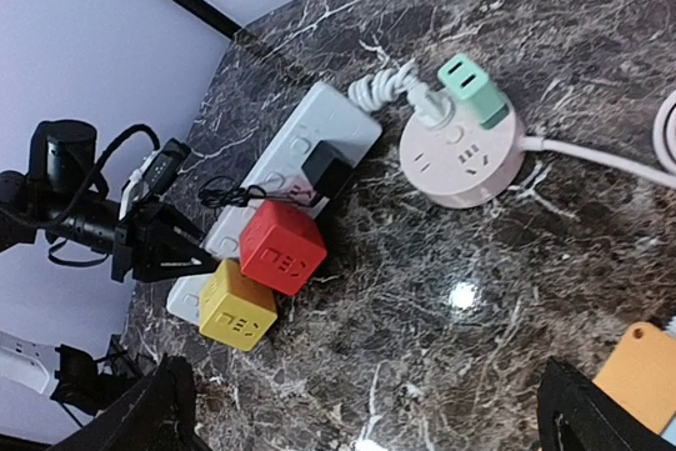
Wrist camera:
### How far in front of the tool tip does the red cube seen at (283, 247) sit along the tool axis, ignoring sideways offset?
Around 23.7 centimeters to go.

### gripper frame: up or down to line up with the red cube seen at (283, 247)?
For pointing at the red cube seen at (283, 247), the required vertical shift in the gripper frame is down.

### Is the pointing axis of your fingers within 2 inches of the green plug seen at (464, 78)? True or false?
False.

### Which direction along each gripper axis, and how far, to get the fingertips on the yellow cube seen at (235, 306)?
Move the gripper 13.0 centimeters left, 18.0 centimeters down and 21.5 centimeters forward.

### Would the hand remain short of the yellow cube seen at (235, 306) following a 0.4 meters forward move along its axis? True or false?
False.

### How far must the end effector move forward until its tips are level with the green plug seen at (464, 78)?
It's 22.1 centimeters.

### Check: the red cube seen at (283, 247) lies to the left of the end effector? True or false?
True.

